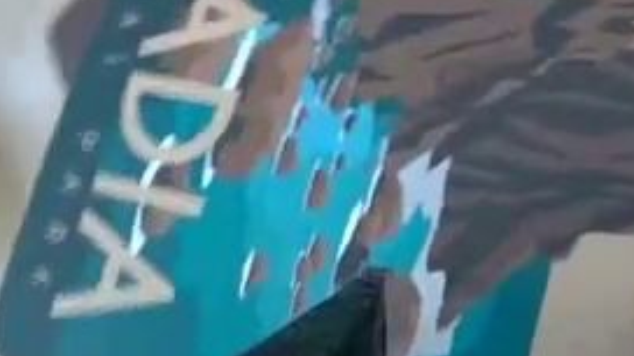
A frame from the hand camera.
Query: From the camera, how far is pixel (562, 145)? Round it. Tell me briefly.
Result: It's about 13 centimeters away.
Query: How far is pixel (8, 152) from pixel (593, 73)? Round it. Tell me briefly.
Result: My estimate is 15 centimeters.
Query: What distance separates pixel (241, 94) from the camera? Round it. Tell me briefly.
Result: 18 centimeters.
Query: Pixel (8, 152) — depth? Round it. Tell me briefly.
Result: 22 centimeters or so.
